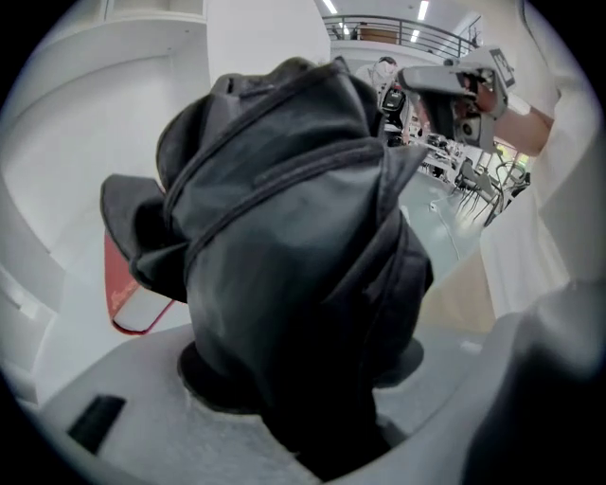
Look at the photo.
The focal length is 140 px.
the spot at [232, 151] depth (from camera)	7 centimeters.
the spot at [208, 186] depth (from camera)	8 centimeters.
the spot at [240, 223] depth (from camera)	8 centimeters.
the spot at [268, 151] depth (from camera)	8 centimeters.
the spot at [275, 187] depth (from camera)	8 centimeters.
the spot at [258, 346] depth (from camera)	7 centimeters.
